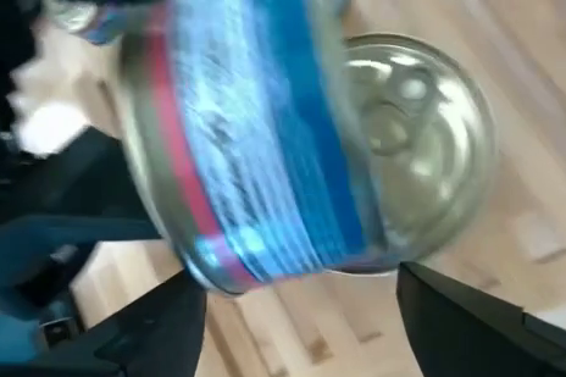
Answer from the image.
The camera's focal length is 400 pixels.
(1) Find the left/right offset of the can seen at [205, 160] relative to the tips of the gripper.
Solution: 2.3 centimeters left
